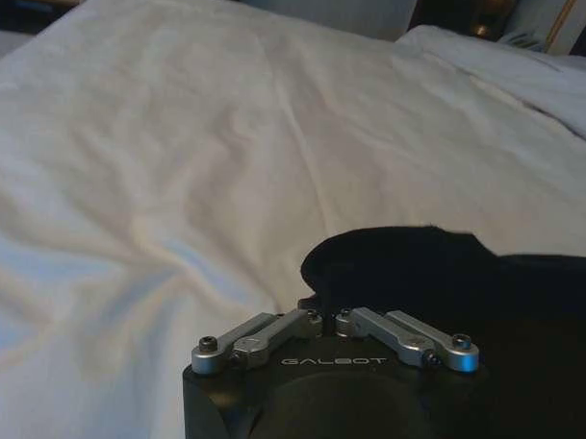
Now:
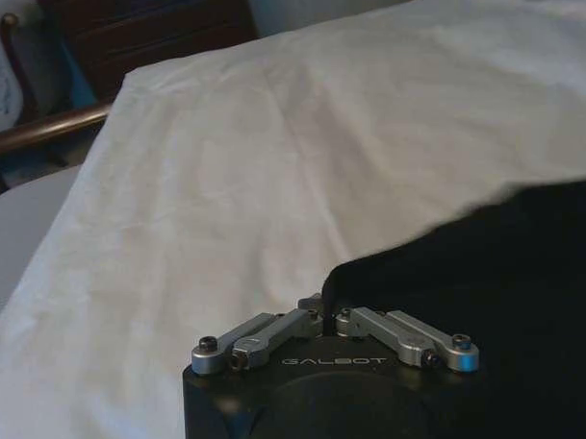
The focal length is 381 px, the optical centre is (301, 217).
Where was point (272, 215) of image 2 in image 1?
[244, 100]
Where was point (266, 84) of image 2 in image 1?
[253, 33]
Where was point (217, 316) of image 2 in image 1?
[192, 129]
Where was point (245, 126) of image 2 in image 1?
[231, 49]
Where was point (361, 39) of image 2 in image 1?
[336, 42]
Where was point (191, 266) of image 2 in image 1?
[171, 102]
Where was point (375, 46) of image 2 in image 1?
[346, 49]
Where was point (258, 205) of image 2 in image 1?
[233, 91]
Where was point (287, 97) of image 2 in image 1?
[269, 47]
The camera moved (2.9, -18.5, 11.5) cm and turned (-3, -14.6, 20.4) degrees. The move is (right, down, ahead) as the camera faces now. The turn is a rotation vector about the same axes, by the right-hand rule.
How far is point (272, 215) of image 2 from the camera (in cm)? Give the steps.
Match in image 1: (244, 100)
Lens distortion: small
Corrected for the turn = (244, 100) rotated by (3, 14.6, -20.4) degrees = (299, 91)
Disparity in y = 91 − 215 = -124 px
Pixels from centre = 91 − 217 = -126 px
Depth = (focal length × move down − pixels from centre × move ahead) ÷ disparity = (381 × (-18.5) − (-126) × 11.5) ÷ (-124) = (-7048.5 − (-1449)) ÷ (-124) = -5599.5 ÷ (-124) = 45.2 cm
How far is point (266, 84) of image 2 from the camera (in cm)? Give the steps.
Match in image 1: (253, 33)
Lens distortion: small
Corrected for the turn = (253, 33) rotated by (3, 14.6, -20.4) degrees = (283, 24)
Disparity in y = 24 − 84 = -60 px
Pixels from centre = 24 − 217 = -193 px
Depth = (focal length × move down − pixels from centre × move ahead) ÷ disparity = (381 × (-18.5) − (-193) × 11.5) ÷ (-60) = (-7048.5 − (-2219.5)) ÷ (-60) = -4829 ÷ (-60) = 80.5 cm
